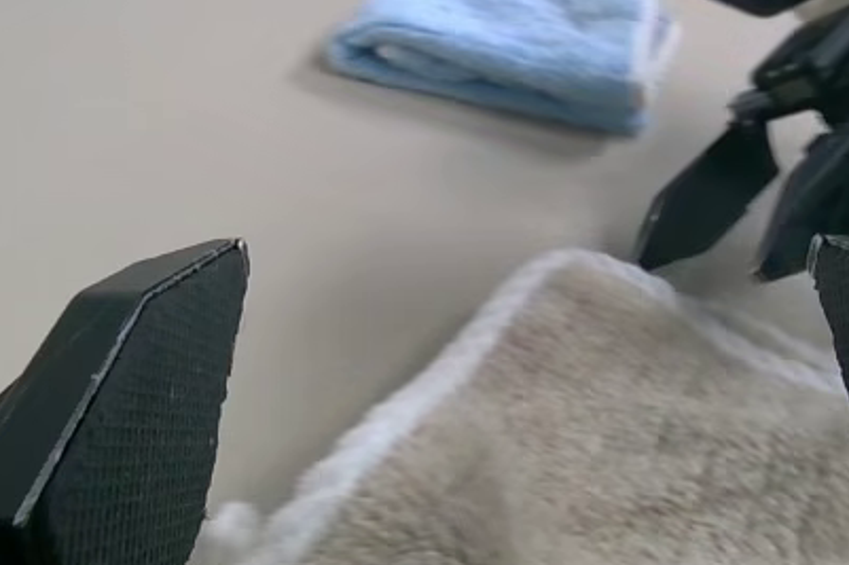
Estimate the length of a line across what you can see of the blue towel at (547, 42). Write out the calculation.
Physical size ≈ 14.9 cm
Endpoints: (366, 3), (662, 68)
Size in the image = √((662 - 366)² + (68 - 3)²) = 303 px
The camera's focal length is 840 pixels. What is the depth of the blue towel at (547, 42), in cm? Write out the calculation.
Distance from the camera = focal length × physical size / size in the image = 840 × 14.9 / 303 = 41.3 cm
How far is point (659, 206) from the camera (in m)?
0.277
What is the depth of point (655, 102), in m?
0.443
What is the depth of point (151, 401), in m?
0.074
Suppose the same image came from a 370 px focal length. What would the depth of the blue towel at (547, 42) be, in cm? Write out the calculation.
Distance from the camera = focal length × physical size / size in the image = 370 × 14.9 / 303 = 18.2 cm
